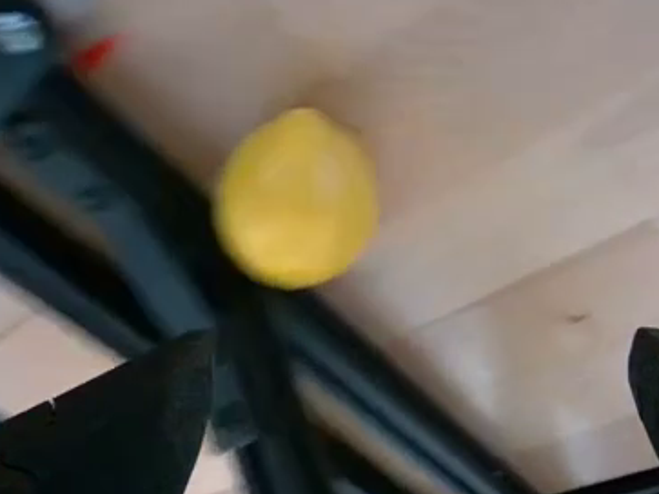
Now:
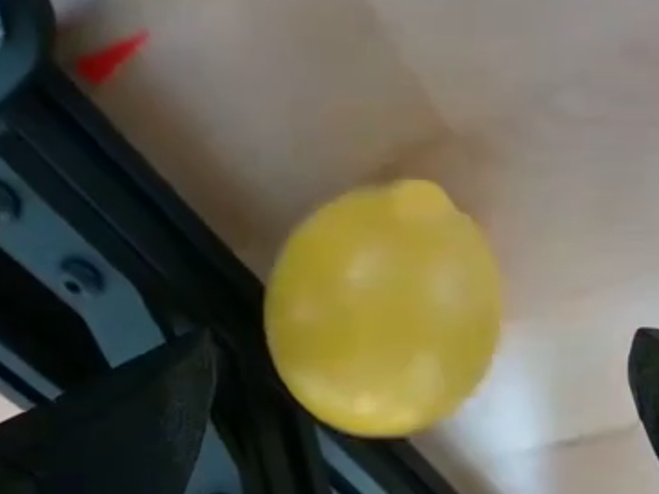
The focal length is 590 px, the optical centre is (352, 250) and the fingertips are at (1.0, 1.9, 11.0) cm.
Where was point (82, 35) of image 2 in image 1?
[80, 36]
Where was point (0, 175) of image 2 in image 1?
[37, 134]
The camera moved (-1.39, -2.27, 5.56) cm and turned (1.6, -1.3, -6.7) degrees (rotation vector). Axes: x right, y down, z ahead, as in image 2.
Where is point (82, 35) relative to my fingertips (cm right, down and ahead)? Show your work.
Same point in image 1: (80, 36)
Lens distortion: small
With the camera's turn undone = (80, 36) rotated by (-1.6, 1.3, 6.7) degrees = (124, 28)
Shift in x = 124 − 82 = 42 px
Pixels from centre = 124 − 352 = -228 px
Depth = (focal length × move right − pixels from centre × move ahead) ÷ shift = (590 × (-1.39) − (-228) × 5.56) ÷ 42 = (-820.1 − (-1267.68)) ÷ 42 = 447.58 ÷ 42 = 10.7 cm
Right of the camera = (x − centre x) × depth ÷ focal length = (82 − 352) × 10.7 ÷ 590 = -4.9 cm
Down from the camera = (y − centre y) × depth ÷ focal length = (35 − 250) × 10.7 ÷ 590 = -3.9 cm
Offset = (right, down, depth) − fingertips = (-4.9, -3.9, 10.7) − (1.0, 1.9, 11.0) = (-5.9, -5.8, -0.3) cm
Is that point where the fingertips would close? no
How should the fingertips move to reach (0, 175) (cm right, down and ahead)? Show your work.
Same point in image 1: (37, 134)
Lens distortion: small
With the camera's turn undone = (37, 134) rotated by (-1.6, 1.3, 6.7) degrees = (70, 118)
Shift in x = 70 − 0 = 70 px
Pixels from centre = 70 − 352 = -282 px
Depth = (focal length × move right − pixels from centre × move ahead) ÷ shift = (590 × (-1.39) − (-282) × 5.56) ÷ 70 = (-820.1 − (-1567.92)) ÷ 70 = 747.82 ÷ 70 = 10.7 cm
Right of the camera = (x − centre x) × depth ÷ focal length = (0 − 352) × 10.7 ÷ 590 = -6.4 cm
Down from the camera = (y − centre y) × depth ÷ focal length = (175 − 250) × 10.7 ÷ 590 = -1.4 cm
Offset = (right, down, depth) − fingertips = (-6.4, -1.4, 10.7) − (1.0, 1.9, 11.0) = (-7.4, -3.3, -0.3) cm
Is that point where the fingertips would close? no
